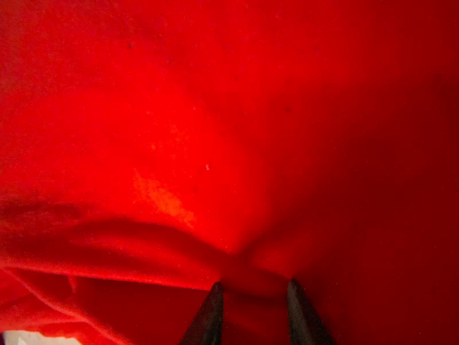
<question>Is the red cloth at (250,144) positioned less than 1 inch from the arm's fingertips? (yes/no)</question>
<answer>no</answer>
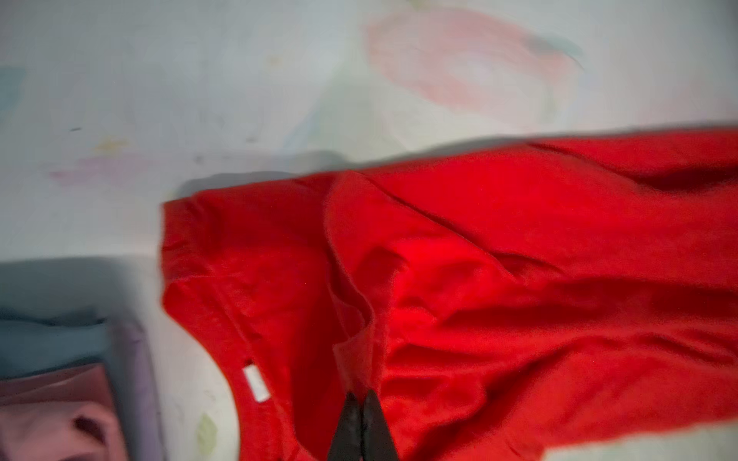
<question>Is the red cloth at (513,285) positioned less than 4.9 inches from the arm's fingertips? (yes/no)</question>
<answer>no</answer>
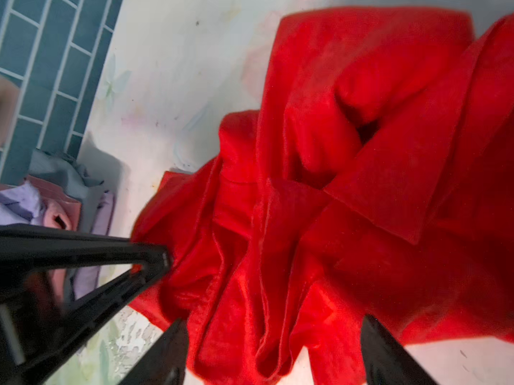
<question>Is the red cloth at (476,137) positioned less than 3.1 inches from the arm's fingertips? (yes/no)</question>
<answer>no</answer>
